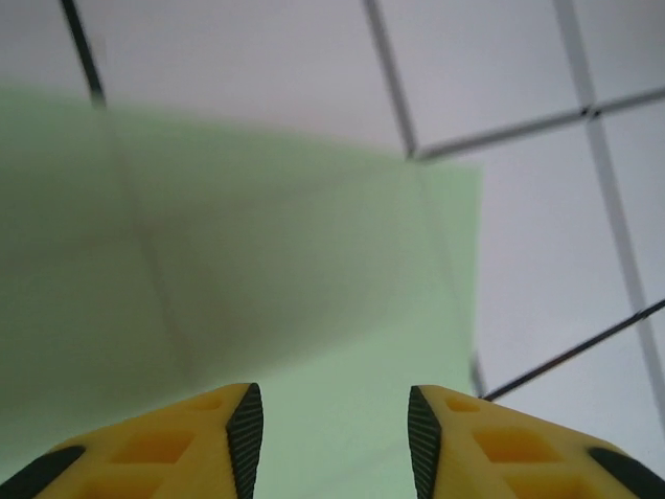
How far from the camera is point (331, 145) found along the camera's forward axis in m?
0.148

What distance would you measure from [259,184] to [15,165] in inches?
2.71

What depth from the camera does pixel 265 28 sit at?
0.141 metres

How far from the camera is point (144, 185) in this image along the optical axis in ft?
0.412

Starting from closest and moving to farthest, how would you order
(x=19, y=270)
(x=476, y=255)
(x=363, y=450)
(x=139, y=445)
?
(x=139, y=445), (x=19, y=270), (x=363, y=450), (x=476, y=255)

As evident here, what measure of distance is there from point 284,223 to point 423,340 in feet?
0.227

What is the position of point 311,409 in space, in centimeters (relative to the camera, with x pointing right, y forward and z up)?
(-0.7, 14.1, -5.5)

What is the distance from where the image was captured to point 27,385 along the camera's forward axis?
11.3cm

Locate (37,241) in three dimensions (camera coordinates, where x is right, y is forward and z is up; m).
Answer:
(-0.083, 0.115, 0.002)

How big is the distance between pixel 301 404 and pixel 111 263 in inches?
2.98

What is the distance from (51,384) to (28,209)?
5.0 cm

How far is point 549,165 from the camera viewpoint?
7.22 inches

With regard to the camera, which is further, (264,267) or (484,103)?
(484,103)

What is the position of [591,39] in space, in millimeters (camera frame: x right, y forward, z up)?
(123, 196, 100)

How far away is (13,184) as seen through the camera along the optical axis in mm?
114

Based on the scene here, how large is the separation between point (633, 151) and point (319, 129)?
6.42 inches

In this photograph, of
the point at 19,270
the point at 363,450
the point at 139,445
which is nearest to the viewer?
the point at 139,445

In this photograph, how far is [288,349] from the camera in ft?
0.456

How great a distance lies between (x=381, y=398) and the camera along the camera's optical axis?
0.150 m

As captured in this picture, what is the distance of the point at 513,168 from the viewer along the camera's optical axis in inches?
6.94

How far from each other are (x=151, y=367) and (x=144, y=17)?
0.108 m

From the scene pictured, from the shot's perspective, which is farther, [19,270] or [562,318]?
[562,318]

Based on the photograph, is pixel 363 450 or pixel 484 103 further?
pixel 484 103
